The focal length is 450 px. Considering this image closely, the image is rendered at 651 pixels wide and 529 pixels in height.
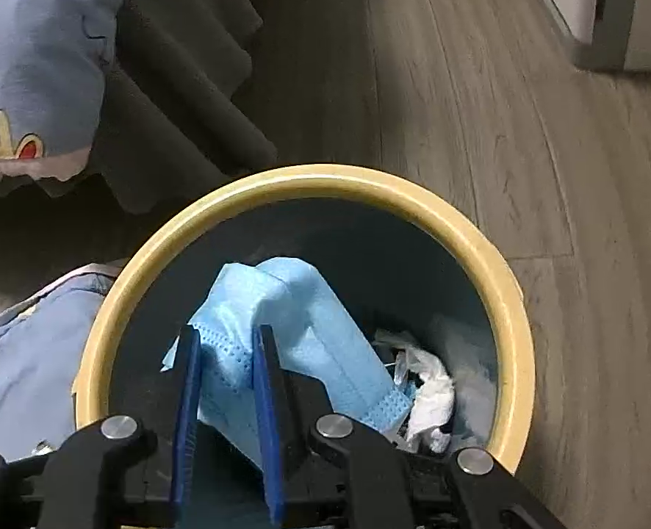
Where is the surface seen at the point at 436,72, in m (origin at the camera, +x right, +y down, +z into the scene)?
(0.187, -0.293, 0.653)

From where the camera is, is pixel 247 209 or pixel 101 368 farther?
pixel 247 209

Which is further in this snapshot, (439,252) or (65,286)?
(65,286)

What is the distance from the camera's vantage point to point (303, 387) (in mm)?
98

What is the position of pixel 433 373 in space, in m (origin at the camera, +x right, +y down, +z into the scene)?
(0.096, 0.094, 0.379)

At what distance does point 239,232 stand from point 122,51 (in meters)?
0.214

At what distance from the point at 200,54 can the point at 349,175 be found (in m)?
0.304

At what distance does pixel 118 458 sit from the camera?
68 mm

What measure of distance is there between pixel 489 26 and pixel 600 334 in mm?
533

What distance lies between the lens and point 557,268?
481 mm

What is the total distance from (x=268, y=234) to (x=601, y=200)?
1.463ft

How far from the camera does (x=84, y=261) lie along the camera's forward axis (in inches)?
25.52

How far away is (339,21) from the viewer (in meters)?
0.768

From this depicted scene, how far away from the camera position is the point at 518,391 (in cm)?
19.4

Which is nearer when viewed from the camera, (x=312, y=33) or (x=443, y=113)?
(x=443, y=113)

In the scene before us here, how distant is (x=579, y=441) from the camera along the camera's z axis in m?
0.394

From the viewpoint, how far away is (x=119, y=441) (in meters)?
0.070
